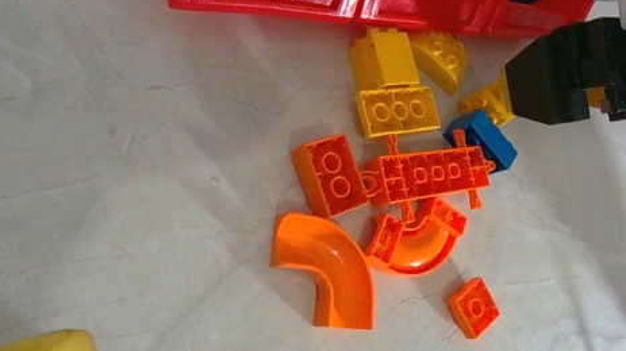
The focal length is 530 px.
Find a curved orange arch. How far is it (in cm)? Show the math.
Position in the image: (310, 243)
Endpoints: (285, 214), (367, 328)
Apparent size = √((367 − 285)² + (328 − 214)²) = 140 px
True size ≈ 8.6 cm
Depth = focal length × true size ÷ apparent size = 530 × 8.6 ÷ 140 = 32.6 cm
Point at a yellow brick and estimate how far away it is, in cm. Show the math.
Position in the image: (383, 60)
Endpoints: (352, 62), (411, 54)
Apparent size = √((411 − 352)² + (62 − 54)²) = 60 px
True size ≈ 4.2 cm
Depth = focal length × true size ÷ apparent size = 530 × 4.2 ÷ 60 = 37.1 cm
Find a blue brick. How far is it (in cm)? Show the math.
Position in the image: (482, 134)
Endpoints: (459, 119), (508, 168)
Apparent size = √((508 − 459)² + (168 − 119)²) = 69 px
True size ≈ 5.3 cm
Depth = focal length × true size ÷ apparent size = 530 × 5.3 ÷ 69 = 40.7 cm
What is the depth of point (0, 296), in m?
0.242
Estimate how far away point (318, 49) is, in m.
0.371
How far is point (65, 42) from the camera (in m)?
0.283
